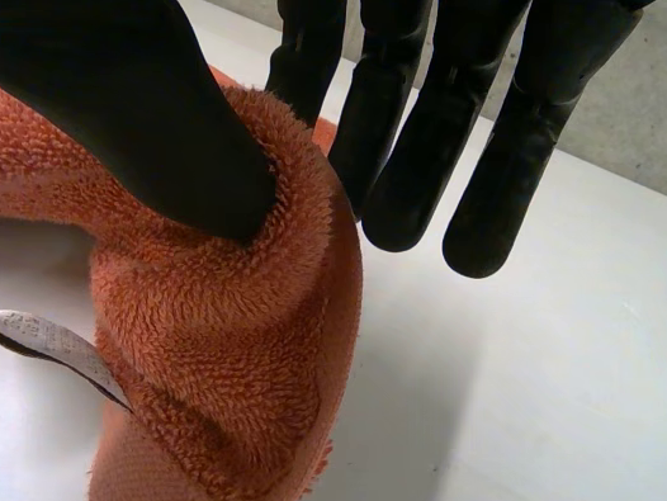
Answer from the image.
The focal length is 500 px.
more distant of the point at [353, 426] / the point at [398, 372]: point at [398, 372]
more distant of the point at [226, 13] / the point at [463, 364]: point at [226, 13]
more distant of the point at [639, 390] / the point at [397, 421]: point at [639, 390]
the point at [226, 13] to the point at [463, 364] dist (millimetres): 669
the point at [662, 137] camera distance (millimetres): 574
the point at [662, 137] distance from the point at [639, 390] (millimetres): 454
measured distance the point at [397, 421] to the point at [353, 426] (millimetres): 17
